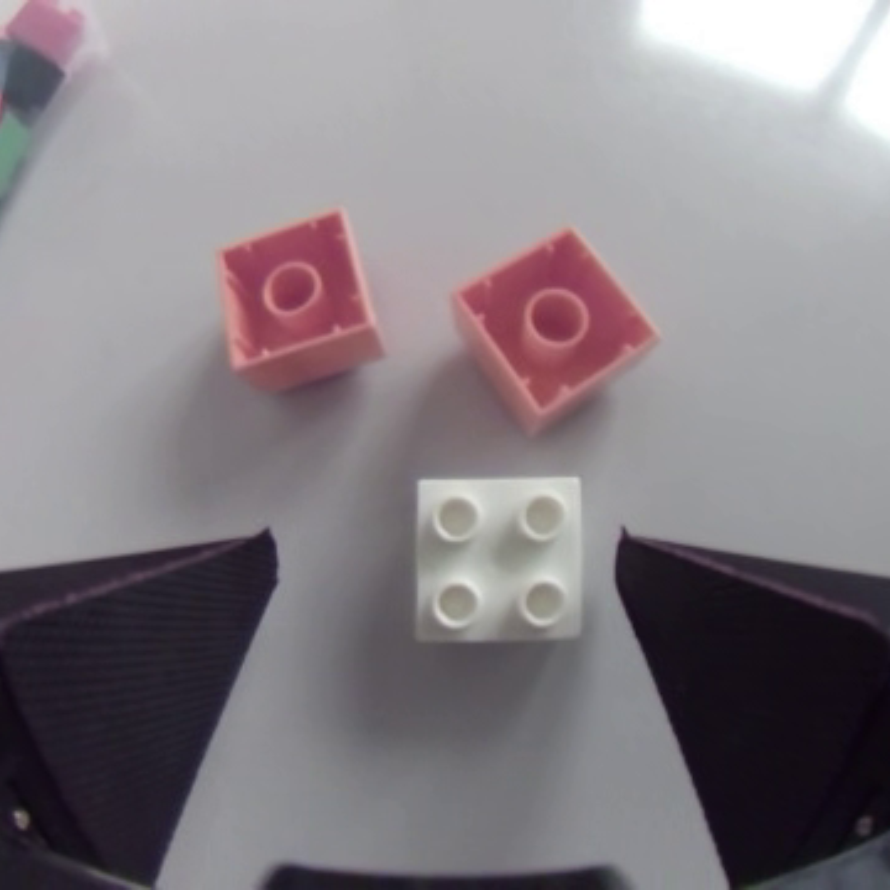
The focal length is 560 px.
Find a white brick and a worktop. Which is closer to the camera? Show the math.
White brick: at (498, 557), depth ≈ 10.1 cm
Worktop: at (864, 295), depth ≈ 13.1 cm
Comparison: 10.1 < 13.1
Closer to the camera: white brick
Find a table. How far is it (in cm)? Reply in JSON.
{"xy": [864, 372], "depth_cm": 12.5}
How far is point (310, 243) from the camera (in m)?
0.121
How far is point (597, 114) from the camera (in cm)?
15.1
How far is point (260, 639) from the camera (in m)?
0.118
